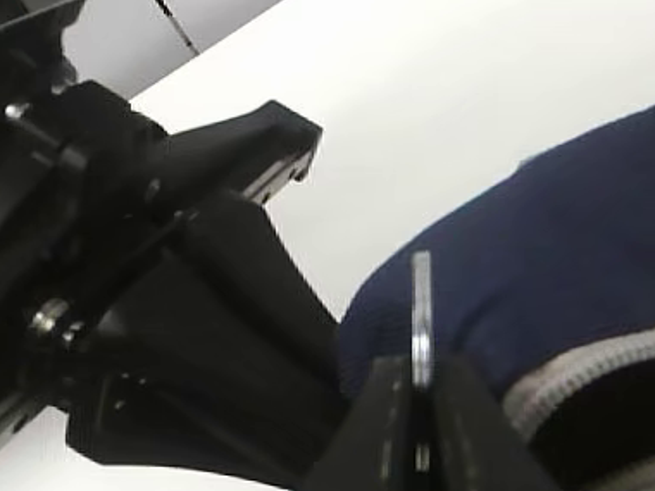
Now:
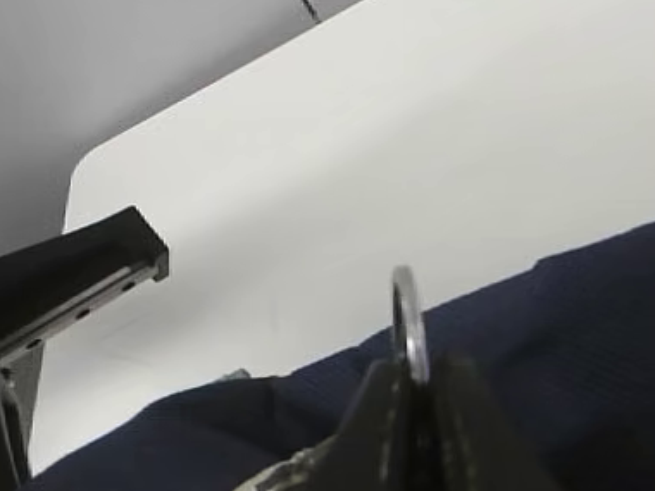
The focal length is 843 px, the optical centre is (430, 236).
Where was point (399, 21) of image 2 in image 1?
[307, 25]
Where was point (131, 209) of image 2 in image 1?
[272, 102]
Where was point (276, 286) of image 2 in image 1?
hidden
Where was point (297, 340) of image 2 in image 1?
hidden
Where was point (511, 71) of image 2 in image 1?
[446, 50]
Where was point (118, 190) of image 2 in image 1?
hidden
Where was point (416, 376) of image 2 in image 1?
on the gripper
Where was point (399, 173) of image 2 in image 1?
[359, 156]
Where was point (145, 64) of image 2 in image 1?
hidden
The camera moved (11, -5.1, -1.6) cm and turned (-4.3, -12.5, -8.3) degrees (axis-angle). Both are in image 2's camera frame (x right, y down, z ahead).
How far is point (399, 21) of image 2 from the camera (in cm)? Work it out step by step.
Match in image 1: (307, 25)
Lens distortion: small
With the camera's turn undone = (307, 25) rotated by (4.3, 12.5, 8.3) degrees = (528, -45)
Parallax in x = 528 - 399 = 129 px
Pixels from centre = 528 - 430 = 98 px
Depth = (focal length * move right - pixels from centre * move ahead) / parallax = (843 * 11 - 98 * (-1.6)) / 129 = (9273 - (-156.8)) / 129 = 9429.8 / 129 = 73.1 cm
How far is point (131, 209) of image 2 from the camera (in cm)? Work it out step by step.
Match in image 1: (272, 102)
Lens distortion: small
With the camera's turn undone = (272, 102) rotated by (4.3, 12.5, 8.3) degrees = (482, 30)
Parallax in x = 482 - 131 = 351 px
Pixels from centre = 482 - 430 = 52 px
Depth = (focal length * move right - pixels from centre * move ahead) / parallax = (843 * 11 - 52 * (-1.6)) / 351 = (9273 - (-83.2)) / 351 = 9356.2 / 351 = 26.7 cm
